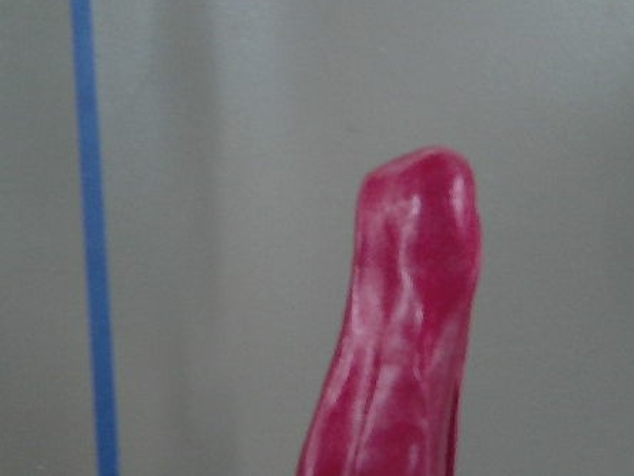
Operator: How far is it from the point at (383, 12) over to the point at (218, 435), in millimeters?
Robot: ~207 millimeters
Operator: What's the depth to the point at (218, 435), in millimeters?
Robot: ~295 millimeters
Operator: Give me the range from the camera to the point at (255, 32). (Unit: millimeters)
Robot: ~310 millimeters
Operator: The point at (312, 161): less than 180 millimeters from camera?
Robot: no
